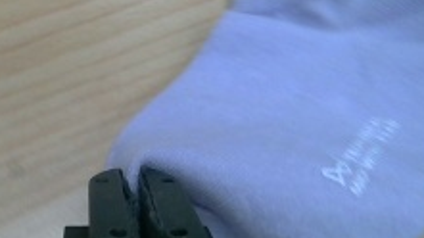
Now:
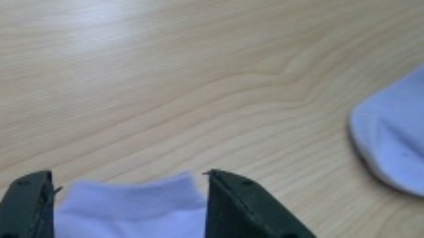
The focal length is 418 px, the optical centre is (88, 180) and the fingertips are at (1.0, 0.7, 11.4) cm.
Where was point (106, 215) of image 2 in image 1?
[288, 5]
